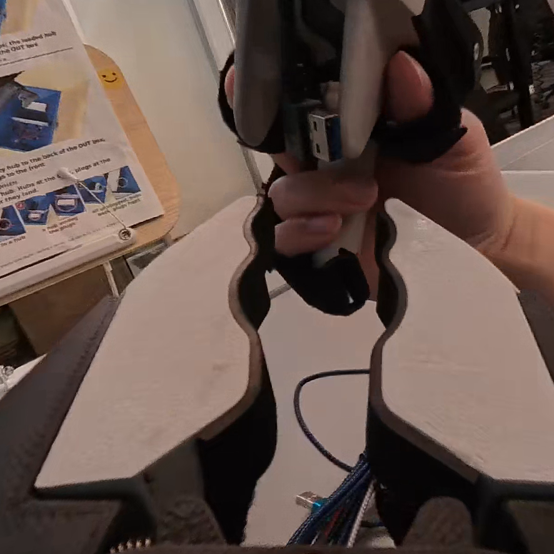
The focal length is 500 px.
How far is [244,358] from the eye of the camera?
0.08 metres

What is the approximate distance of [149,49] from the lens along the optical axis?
400.5 cm

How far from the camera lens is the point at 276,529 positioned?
0.30 metres

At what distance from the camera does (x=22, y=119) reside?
0.52 meters

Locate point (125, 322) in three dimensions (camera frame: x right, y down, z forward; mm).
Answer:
(-25, 7, 91)

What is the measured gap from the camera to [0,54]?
0.52m

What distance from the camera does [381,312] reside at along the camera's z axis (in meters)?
0.11

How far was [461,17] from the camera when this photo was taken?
153 millimetres

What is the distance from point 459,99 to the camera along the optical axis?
16.0 centimetres

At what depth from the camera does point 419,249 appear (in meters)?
0.10

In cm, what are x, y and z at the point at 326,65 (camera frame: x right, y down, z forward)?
(1.8, -7.2, 16.4)

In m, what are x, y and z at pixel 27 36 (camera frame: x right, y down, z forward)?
(-0.251, -0.250, 0.527)
